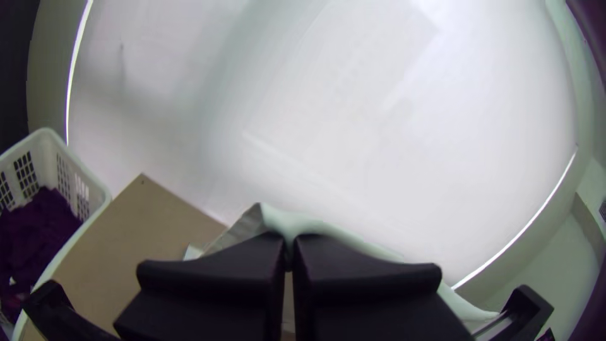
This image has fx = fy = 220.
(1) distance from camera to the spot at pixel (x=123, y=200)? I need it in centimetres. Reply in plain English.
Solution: Measured from the camera, the spot at pixel (x=123, y=200) is 40.1 centimetres away.
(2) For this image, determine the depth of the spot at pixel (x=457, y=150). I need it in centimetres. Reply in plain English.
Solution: In camera coordinates, the spot at pixel (x=457, y=150) has a depth of 43.3 centimetres.
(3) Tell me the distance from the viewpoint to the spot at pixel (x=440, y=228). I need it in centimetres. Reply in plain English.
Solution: From where the picture was taken, the spot at pixel (x=440, y=228) is about 57.9 centimetres away.
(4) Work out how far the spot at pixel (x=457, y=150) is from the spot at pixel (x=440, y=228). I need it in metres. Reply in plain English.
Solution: In the real scene, the spot at pixel (x=457, y=150) and the spot at pixel (x=440, y=228) are separated by 0.292 metres, point to point.
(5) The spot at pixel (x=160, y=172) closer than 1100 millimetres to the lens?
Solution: yes
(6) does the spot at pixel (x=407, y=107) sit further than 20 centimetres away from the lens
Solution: yes
